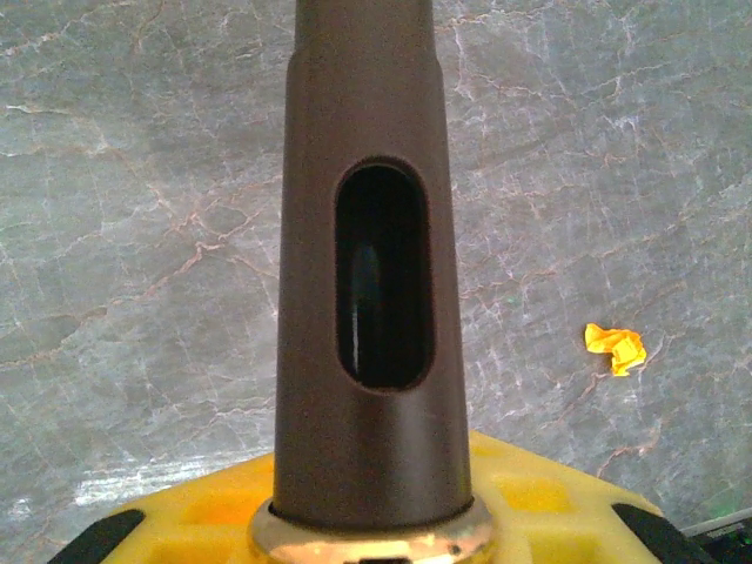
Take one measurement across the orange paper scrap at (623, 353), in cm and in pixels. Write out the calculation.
Physical size ≈ 4.2 cm
Opposite edges: (585, 346), (645, 357)
Apparent size = sqrt((645 - 585)^2 + (357 - 346)^2) = 61 px
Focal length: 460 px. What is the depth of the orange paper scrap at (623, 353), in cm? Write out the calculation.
Depth = focal length * physical size / apparent size = 460 * 4.2 / 61 = 31.7 cm
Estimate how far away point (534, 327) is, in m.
0.322
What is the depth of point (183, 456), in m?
0.244
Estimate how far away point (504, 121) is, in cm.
30.6
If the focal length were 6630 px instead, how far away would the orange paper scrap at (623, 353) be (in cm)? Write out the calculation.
Depth = focal length * physical size / apparent size = 6630 * 4.2 / 61 = 456.5 cm
